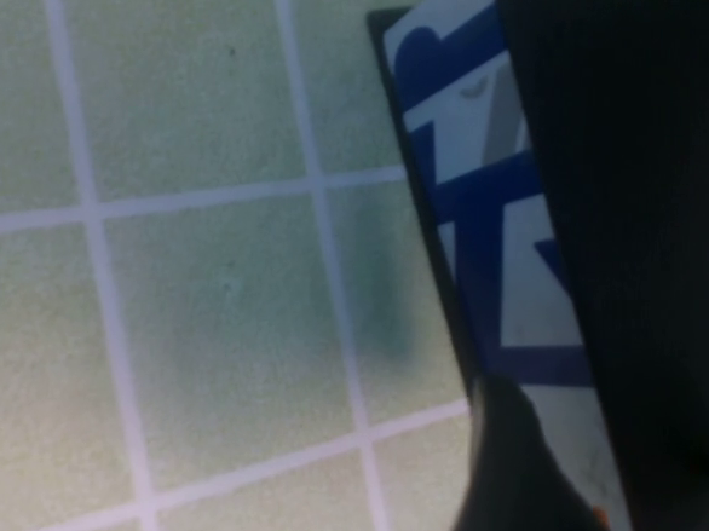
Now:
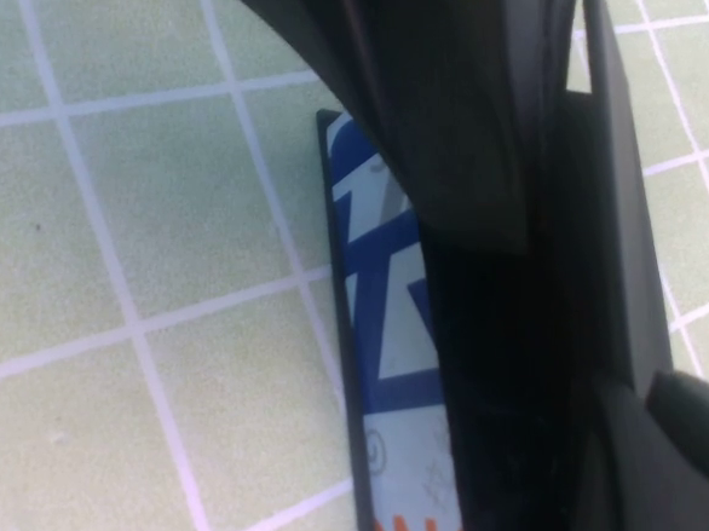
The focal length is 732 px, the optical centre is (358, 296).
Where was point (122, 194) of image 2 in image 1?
[316, 32]
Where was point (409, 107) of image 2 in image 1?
moved
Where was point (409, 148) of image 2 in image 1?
moved
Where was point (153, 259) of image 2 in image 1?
[339, 110]
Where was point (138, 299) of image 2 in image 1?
[320, 152]
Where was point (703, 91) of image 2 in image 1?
out of view
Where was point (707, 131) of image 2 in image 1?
out of view
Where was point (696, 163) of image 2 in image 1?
out of view
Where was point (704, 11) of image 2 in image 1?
out of view
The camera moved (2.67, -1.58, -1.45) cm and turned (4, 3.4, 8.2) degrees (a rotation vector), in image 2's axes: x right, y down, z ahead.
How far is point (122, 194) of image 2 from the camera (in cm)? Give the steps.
In image 1: (316, 32)
Lens distortion: small
Corrected for the turn = (316, 32) rotated by (-4, -3.4, -8.2) degrees = (241, 98)
Shift in x = 241 − 122 = 119 px
Pixels from centre = 241 − 358 = -117 px
Depth = (focal length × move right − pixels from centre × move ahead) ÷ shift = (732 × 2.67 − (-117) × (-1.45)) ÷ 119 = (1954.44 − 169.65) ÷ 119 = 1784.79 ÷ 119 = 15.0 cm
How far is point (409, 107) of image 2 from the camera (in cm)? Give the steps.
In image 1: it moved, so can't triangulate
Depth ≈ 10.5 cm
